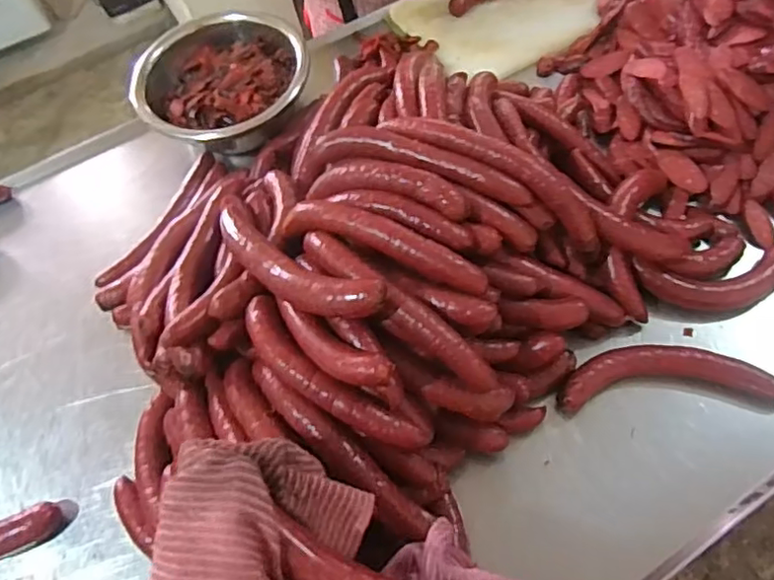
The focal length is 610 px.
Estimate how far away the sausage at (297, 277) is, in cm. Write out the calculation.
Endpoints: (219, 218), (379, 310)
Actual size ≈ 22.1 cm
Size in pixels = √((379 - 219)² + (310 - 218)²) = 185 px
Distance = focal length · actual size / size in pixels = 610 · 22.1 / 185 = 72.9 cm
